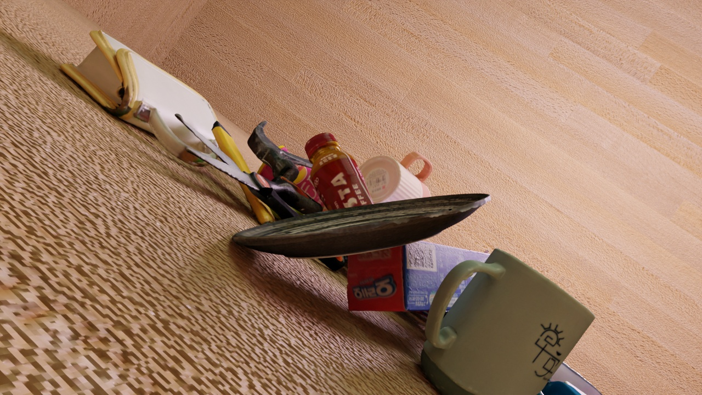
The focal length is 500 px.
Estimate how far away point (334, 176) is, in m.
0.55
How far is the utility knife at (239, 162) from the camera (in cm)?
51.3
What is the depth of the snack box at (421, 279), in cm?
45.2
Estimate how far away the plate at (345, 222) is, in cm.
35.4
